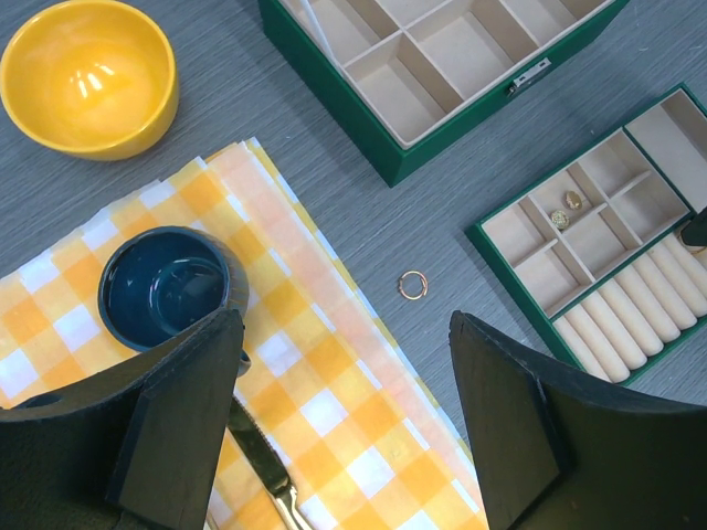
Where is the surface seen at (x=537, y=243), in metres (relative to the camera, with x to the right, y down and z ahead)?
(0.141, -0.018, 0.334)

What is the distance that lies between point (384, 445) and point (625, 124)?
30.5 cm

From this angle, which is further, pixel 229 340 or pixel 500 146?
pixel 500 146

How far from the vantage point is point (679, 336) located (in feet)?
1.02

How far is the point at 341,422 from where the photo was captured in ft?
0.99

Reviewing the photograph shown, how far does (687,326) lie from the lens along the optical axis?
31.3 centimetres

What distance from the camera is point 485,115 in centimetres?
33.8

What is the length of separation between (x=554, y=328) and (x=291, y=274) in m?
0.19

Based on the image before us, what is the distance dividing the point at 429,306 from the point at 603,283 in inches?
5.03

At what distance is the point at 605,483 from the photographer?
0.06 m

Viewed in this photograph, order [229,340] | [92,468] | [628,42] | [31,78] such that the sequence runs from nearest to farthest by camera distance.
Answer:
[92,468], [229,340], [31,78], [628,42]

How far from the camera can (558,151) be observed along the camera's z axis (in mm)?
353

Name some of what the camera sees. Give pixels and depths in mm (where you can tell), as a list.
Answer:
- small gold hoop ring (411, 285)
- checked cloth (333, 399): 304 mm
- dark blue cup (167, 287): 311 mm
- tray (483, 234): 315 mm
- knife (260, 465): 294 mm
- yellow bowl (90, 75): 315 mm

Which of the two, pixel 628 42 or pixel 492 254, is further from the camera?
pixel 628 42

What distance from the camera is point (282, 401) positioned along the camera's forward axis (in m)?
0.30

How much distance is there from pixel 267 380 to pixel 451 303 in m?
0.14

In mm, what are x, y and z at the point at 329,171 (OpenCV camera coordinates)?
(-19, -75, 339)

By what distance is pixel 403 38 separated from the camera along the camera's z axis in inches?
12.90
